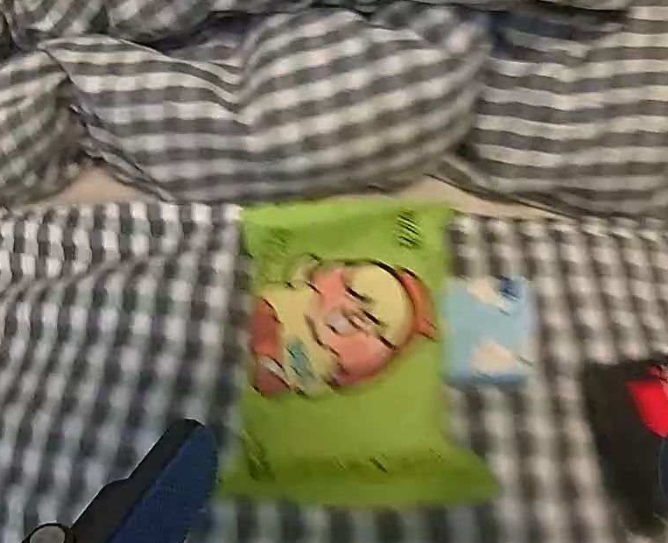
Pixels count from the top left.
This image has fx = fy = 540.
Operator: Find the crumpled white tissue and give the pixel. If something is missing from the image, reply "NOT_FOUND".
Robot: NOT_FOUND
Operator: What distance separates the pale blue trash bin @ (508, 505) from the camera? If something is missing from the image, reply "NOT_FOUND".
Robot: NOT_FOUND
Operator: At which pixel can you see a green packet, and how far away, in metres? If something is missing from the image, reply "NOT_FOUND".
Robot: (344, 356), 0.198 m
